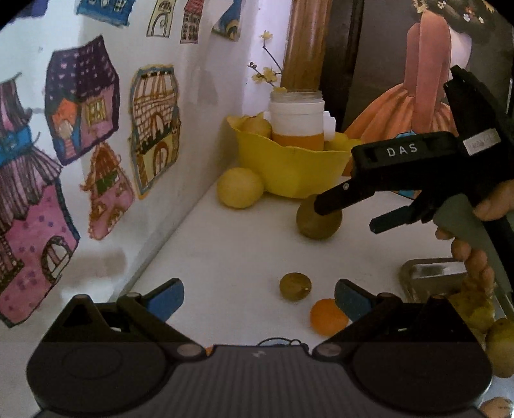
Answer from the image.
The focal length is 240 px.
To get to the metal tray @ (430, 277), must the small orange @ (327, 317) move right or left in the picture?

right

Is the yellow lemon narrow enough relative to a 2.8cm gripper opening?

no

Destination is the small orange @ (327, 317). Moving the yellow bowl @ (289, 167) there: closer to the camera or farther from the camera?

closer

